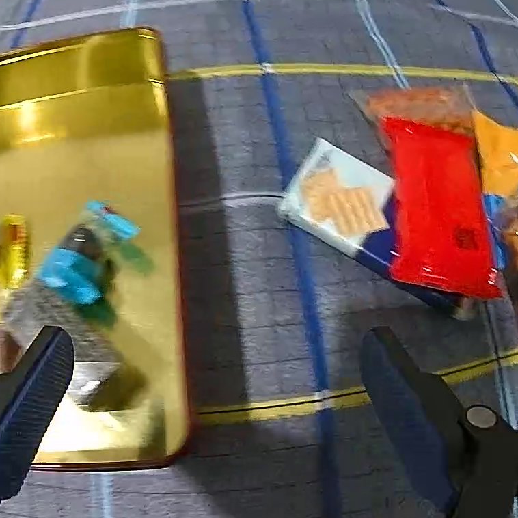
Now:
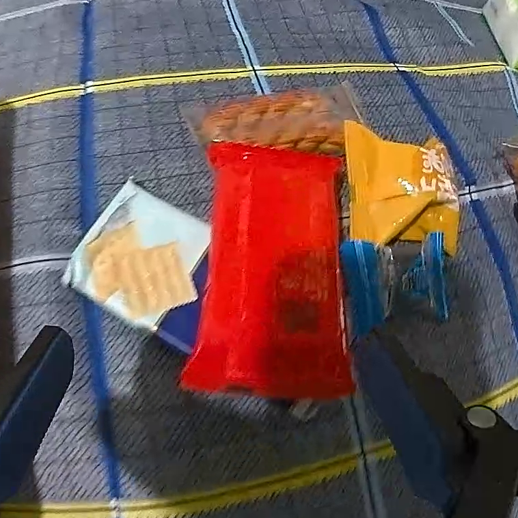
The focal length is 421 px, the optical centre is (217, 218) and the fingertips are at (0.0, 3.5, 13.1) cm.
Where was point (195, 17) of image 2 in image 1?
[342, 22]
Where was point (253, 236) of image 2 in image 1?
[428, 182]
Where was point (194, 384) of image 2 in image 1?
[403, 280]
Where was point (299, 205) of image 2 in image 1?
[456, 164]
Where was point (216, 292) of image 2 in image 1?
[408, 218]
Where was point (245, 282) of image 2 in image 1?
[428, 212]
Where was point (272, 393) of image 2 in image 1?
[453, 290]
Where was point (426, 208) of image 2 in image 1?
out of view
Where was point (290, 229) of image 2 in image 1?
[452, 180]
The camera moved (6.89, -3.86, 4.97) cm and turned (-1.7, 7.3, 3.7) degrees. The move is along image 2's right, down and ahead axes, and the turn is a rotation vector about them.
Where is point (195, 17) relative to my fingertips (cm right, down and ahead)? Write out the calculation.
Match in image 1: (342, 22)
Lens distortion: too large to triangulate
Depth ≈ 27.6 cm
Right of the camera ≈ -1.5 cm
Down from the camera ≈ -14.4 cm
From the fingertips = (right, down, depth) - fingertips = (-1.5, -14.4, 27.6) - (0.0, 3.5, 13.1) = (-1.5, -17.9, 14.5) cm
Between the fingers? no
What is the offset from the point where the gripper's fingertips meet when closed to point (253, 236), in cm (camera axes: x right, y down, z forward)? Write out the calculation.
Match in image 1: (428, 182)
Lens distortion: too large to triangulate
Depth ≈ 16.3 cm
Right of the camera = (x - centre x) * depth / focal length = (253 - 217) * 16.3 / 421 = 1.4 cm
Down from the camera = (y - centre y) * depth / focal length = (236 - 218) * 16.3 / 421 = 0.7 cm
From the fingertips = (right, down, depth) - fingertips = (1.4, 0.7, 16.3) - (0.0, 3.5, 13.1) = (1.4, -2.8, 3.2) cm
Between the fingers? no
